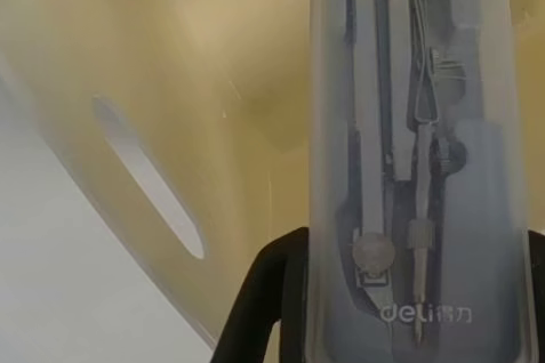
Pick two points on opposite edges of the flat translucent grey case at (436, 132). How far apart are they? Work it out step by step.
True size ≈ 3.4 cm
Edges: (311, 132), (521, 132)
Size in pixels = 521 − 311 = 210 px
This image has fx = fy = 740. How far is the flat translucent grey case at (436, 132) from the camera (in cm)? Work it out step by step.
Depth = focal length × true size / size in pixels = 740 × 3.4 / 210 = 12.0 cm
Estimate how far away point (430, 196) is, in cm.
11.6
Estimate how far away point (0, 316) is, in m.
0.292
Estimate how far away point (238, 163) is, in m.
0.246
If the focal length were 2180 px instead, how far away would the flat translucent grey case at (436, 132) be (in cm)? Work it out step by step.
Depth = focal length × true size / size in pixels = 2180 × 3.4 / 210 = 35.3 cm
